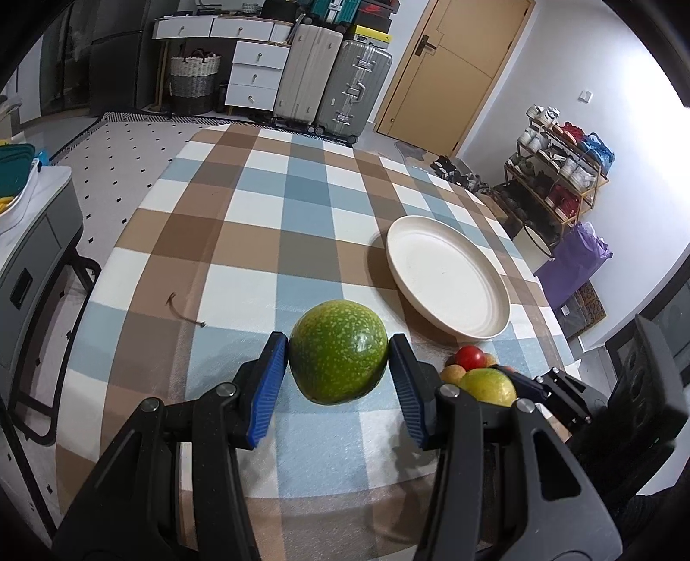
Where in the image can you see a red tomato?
[470, 356]

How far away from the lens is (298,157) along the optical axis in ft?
1.397

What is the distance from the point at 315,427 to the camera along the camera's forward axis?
0.553 ft

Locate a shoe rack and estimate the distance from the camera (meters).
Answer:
(556, 173), 1.098 meters

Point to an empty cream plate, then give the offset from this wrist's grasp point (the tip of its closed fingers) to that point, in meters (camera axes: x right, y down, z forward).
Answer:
(444, 276), offset (0.141, -0.026, 0.201)

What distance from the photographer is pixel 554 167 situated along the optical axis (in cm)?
109.3

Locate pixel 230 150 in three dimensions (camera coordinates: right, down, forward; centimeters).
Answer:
(-17.5, -19.4, 37.5)

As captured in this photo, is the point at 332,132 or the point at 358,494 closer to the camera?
the point at 358,494

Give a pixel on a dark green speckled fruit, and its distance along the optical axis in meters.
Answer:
(339, 358), 0.101 meters

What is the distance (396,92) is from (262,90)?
117.8 centimetres

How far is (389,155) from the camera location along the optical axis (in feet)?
6.071

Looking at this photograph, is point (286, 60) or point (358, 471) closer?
point (358, 471)

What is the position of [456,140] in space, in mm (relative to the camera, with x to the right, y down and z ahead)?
(1208, -1314, 2283)

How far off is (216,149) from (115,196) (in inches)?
32.73

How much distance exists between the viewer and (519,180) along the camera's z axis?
1421mm

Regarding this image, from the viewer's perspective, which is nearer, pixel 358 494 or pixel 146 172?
pixel 358 494

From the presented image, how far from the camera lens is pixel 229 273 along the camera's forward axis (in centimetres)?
23.0

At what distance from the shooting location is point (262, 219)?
29.3 centimetres

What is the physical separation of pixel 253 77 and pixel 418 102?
1451 millimetres

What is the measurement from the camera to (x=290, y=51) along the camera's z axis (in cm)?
122.1

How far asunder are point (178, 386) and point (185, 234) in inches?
6.09

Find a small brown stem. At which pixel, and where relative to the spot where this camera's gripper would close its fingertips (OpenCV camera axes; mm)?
(179, 316), offset (-129, 3, 55)

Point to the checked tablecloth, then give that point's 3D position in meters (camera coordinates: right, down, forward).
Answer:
[268, 207], at (-0.086, -0.076, 0.310)
